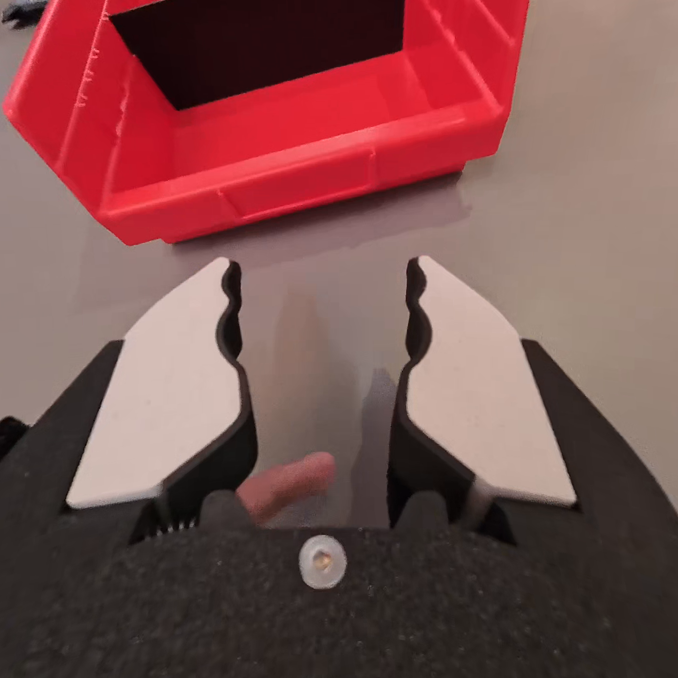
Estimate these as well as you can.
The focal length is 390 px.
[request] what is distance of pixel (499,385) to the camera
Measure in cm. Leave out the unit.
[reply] 8.1
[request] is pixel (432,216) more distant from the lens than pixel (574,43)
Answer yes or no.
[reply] No
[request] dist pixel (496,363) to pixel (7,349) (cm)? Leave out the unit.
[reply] 26.9
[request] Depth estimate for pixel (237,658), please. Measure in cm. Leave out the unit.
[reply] 4.6
